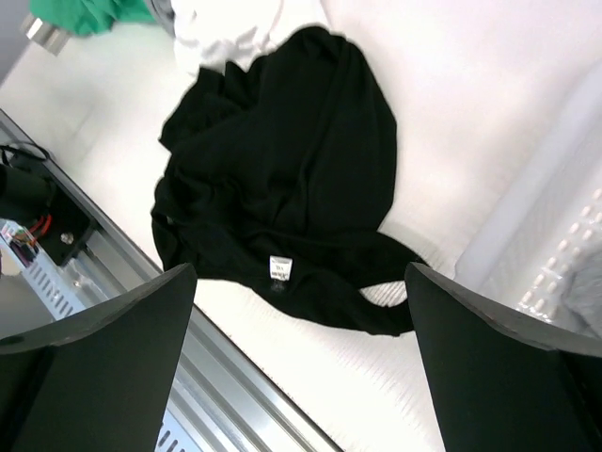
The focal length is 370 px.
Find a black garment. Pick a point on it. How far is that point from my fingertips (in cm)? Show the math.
Where the fingertips would meet: pixel (298, 274), depth ~ 14.9 cm
Black garment: pixel (280, 169), depth ~ 32.9 cm
Forward = object depth - fingertip depth = 32.9 - 14.9 = 18.0 cm
Right of the fingertips ~ -1.8 cm
Down from the fingertips ~ -7.2 cm
Total distance = sqrt(forward**2 + right**2 + down**2) = sqrt(18.0**2 + (-1.8)**2 + (-7.2)**2) = 19.5 cm
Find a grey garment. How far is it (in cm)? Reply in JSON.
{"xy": [581, 297], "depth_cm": 24.3}
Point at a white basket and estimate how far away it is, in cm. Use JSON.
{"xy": [525, 272], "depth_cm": 27.9}
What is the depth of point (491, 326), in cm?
8.4
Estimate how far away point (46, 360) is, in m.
0.066
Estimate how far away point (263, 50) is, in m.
0.413
